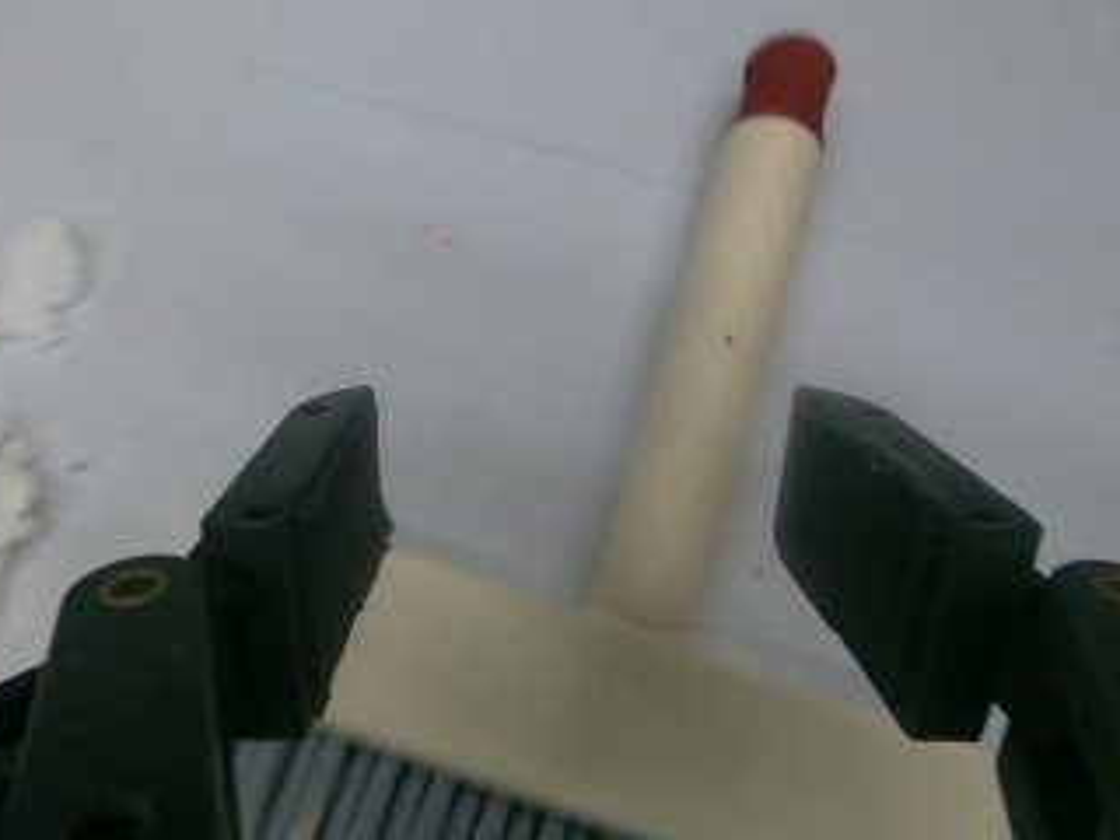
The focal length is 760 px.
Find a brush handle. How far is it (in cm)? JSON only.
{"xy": [705, 393], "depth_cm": 15.9}
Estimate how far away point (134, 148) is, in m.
0.183
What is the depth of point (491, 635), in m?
0.143
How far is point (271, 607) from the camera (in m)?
0.072
